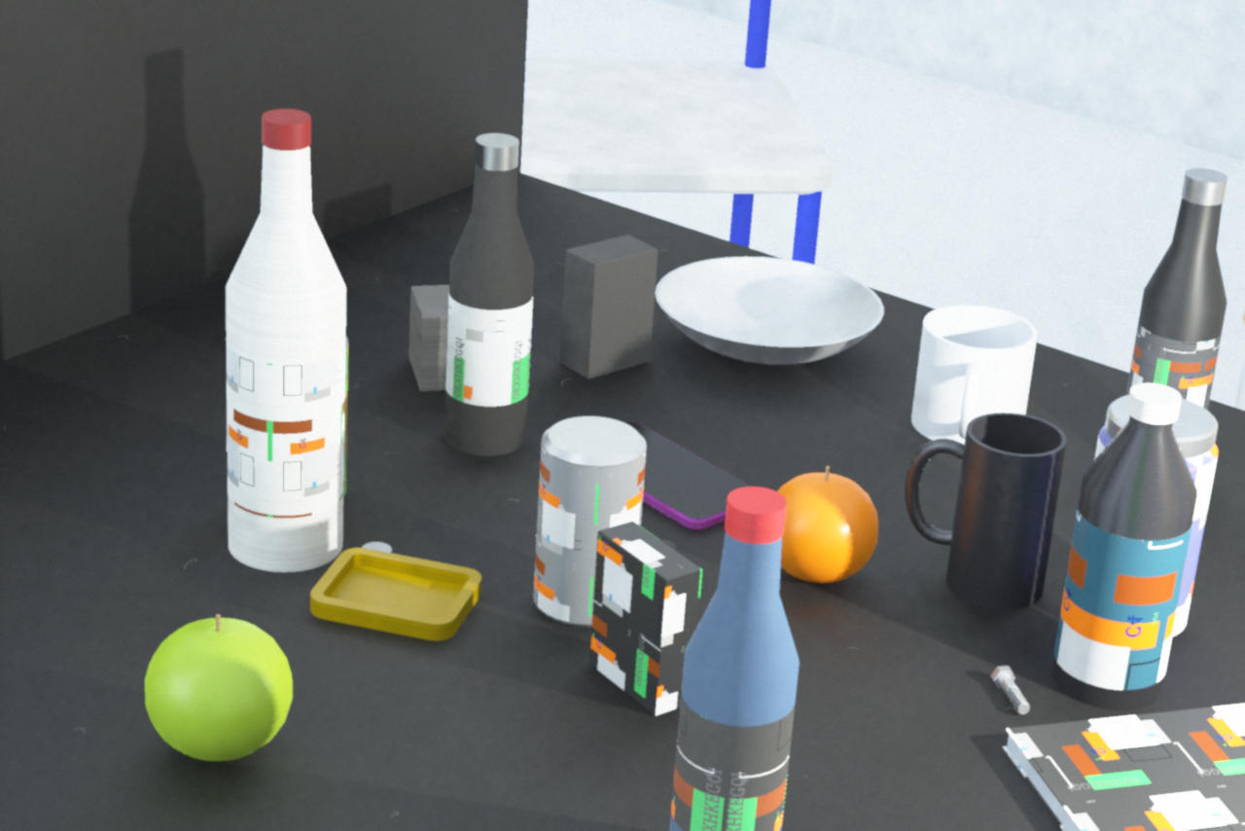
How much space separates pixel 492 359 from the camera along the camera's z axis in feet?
5.736

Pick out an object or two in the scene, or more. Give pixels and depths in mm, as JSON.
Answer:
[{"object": "bottle", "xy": [738, 683], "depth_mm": 1255}]

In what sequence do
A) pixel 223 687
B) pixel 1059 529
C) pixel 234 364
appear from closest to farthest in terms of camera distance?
1. pixel 223 687
2. pixel 234 364
3. pixel 1059 529

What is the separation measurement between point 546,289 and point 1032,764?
77.0cm

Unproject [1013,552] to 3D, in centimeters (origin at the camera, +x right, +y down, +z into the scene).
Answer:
(25.6, 9.0, 160.5)

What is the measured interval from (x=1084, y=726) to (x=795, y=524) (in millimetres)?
240

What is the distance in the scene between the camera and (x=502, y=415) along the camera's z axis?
1.770 meters

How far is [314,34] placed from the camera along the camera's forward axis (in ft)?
6.710

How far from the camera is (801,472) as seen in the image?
1.789m

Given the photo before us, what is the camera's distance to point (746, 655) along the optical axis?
125.3 centimetres

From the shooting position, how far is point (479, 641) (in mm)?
1546

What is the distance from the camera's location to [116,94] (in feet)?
6.186

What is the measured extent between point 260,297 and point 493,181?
0.239 meters

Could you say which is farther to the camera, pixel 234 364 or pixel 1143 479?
pixel 234 364

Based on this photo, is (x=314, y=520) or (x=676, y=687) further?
(x=314, y=520)

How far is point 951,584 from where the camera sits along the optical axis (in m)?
1.641

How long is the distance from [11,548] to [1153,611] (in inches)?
29.04

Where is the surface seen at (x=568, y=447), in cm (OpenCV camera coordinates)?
(-3.4, 2.0, 152.8)
